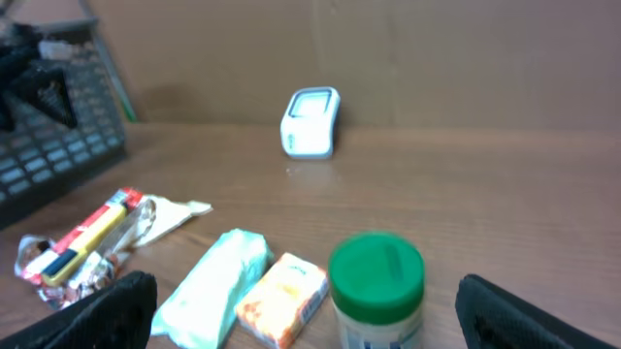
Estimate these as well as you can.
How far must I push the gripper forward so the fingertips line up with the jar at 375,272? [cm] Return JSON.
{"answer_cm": 9.1}
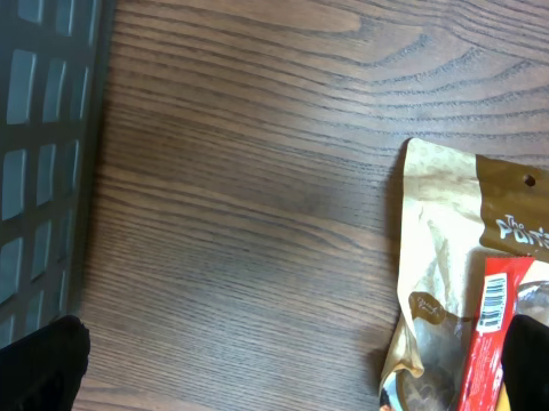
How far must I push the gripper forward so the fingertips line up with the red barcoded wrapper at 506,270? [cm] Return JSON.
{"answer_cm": 9.3}
